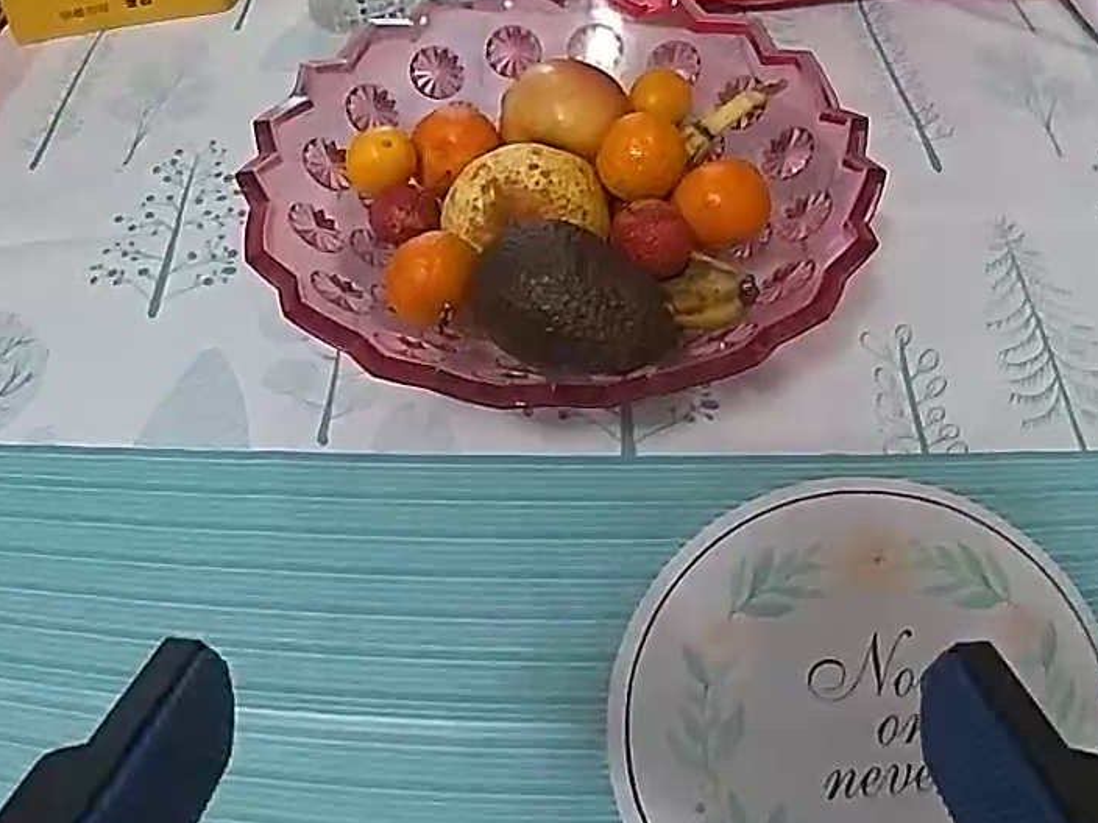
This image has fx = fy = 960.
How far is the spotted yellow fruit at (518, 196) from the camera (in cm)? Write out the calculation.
True span ≈ 6.8 cm
Edge pixels: (441, 206), (600, 186)
Span in the image = √((600 - 441)² + (206 - 186)²) = 160 px
Depth = focal length · true span / span in the image = 960 · 6.8 / 160 = 40.8 cm
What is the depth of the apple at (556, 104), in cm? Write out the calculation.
True span ≈ 5.5 cm
Edge pixels: (505, 95), (620, 116)
Span in the image = √((620 - 505)² + (116 - 95)²) = 117 px
Depth = focal length · true span / span in the image = 960 · 5.5 / 117 = 45.1 cm
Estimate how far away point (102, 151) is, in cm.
51.6
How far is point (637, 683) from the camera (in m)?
0.337
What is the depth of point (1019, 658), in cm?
33.7
